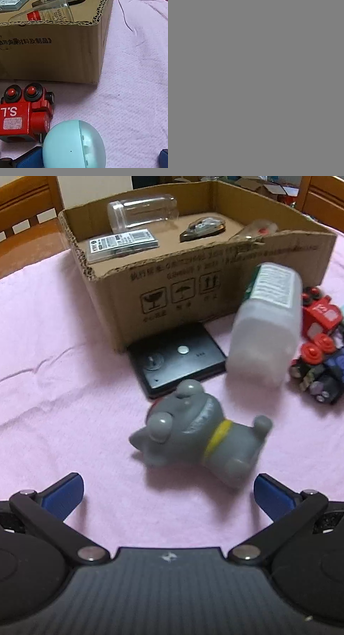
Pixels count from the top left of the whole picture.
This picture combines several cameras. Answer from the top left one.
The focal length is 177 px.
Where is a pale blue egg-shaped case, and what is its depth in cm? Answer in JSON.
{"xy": [74, 155], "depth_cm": 11.9}
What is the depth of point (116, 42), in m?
0.211
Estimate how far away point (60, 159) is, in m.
0.119
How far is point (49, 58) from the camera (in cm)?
14.2
